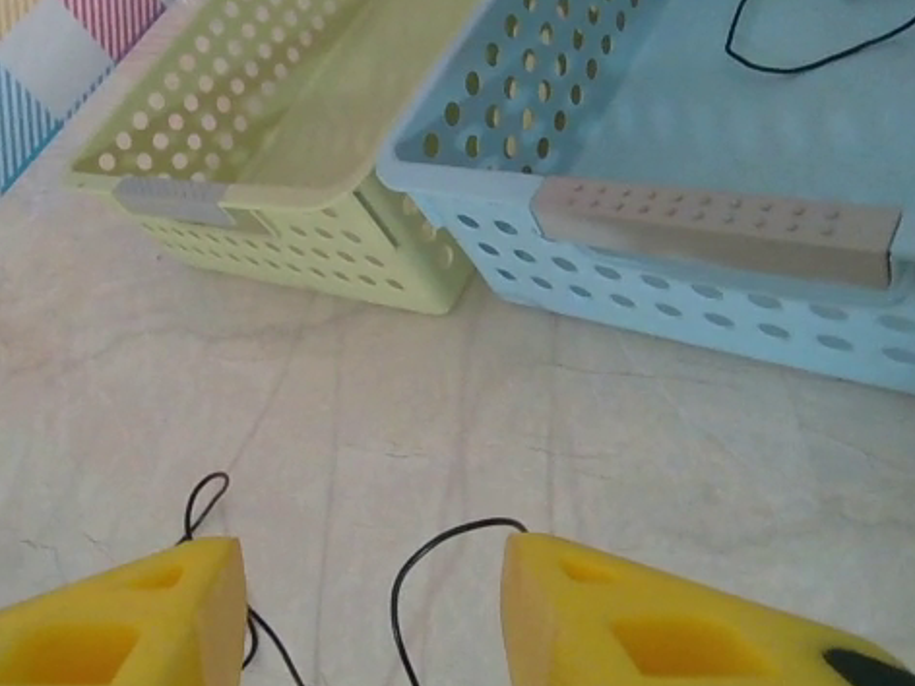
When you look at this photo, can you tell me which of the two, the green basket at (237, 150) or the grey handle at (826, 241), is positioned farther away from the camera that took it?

The green basket is farther.

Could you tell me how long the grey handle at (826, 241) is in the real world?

My estimate is 7.6 centimeters.

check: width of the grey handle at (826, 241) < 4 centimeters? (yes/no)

yes

